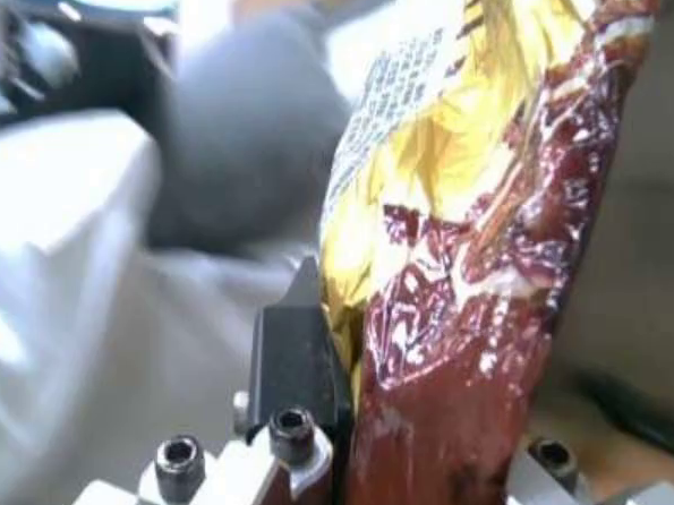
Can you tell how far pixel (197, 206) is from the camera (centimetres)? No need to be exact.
60 centimetres
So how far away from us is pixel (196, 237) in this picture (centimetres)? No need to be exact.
60 centimetres
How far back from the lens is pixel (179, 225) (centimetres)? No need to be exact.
59 centimetres
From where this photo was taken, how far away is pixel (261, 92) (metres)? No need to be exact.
0.59 metres
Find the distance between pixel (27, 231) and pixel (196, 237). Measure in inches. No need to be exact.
8 inches
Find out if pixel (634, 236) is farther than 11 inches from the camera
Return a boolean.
true
